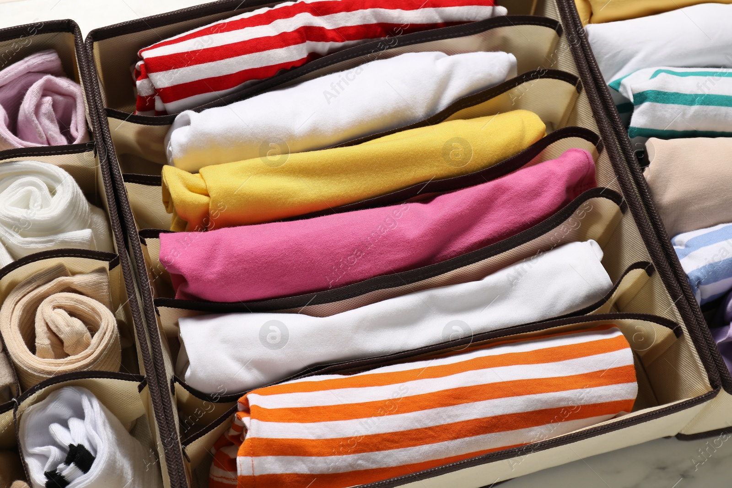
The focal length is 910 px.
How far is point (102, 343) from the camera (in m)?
0.583
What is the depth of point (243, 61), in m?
0.653
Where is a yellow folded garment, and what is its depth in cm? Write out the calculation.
Pixel: (341, 172)
Edge pixels: (168, 207), (543, 131)
Apparent span = sqrt((543 - 168)**2 + (207 - 131)**2) = 383 px
Actual span ~ 26.0 cm
Distance = focal length * actual span / apparent span = 910 * 26.0 / 383 = 61.8 cm
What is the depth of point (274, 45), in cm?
65.4
